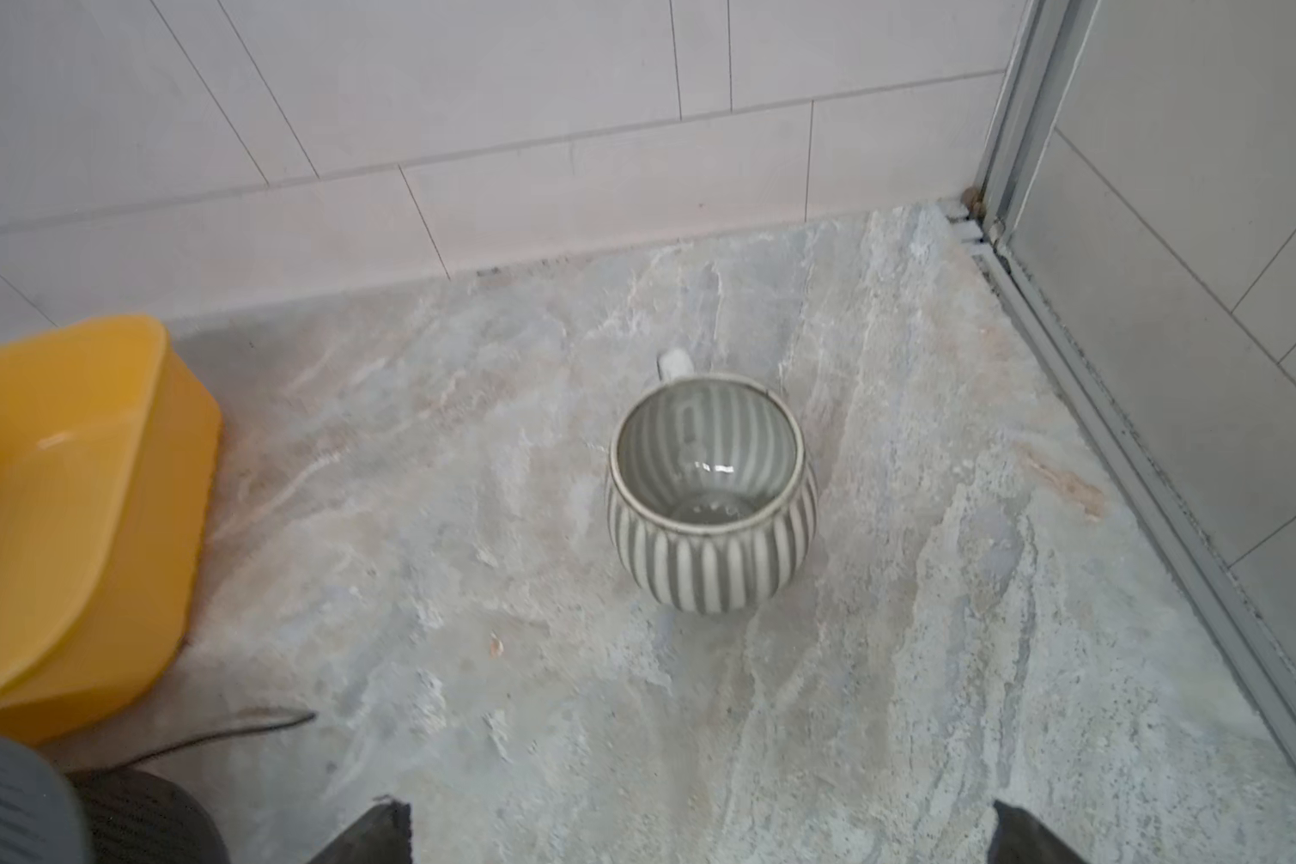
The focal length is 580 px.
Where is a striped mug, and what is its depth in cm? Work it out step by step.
Pixel: (711, 571)
Endpoints: (665, 604), (756, 382)
Size in the image = √((756 - 665)² + (604 - 382)²) = 240 px
Physical size ≈ 10.5 cm
Depth = focal length × physical size / size in the image = 580 × 10.5 / 240 = 25.4 cm
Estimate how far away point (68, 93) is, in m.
0.375
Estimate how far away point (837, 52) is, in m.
0.405
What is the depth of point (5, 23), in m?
0.347
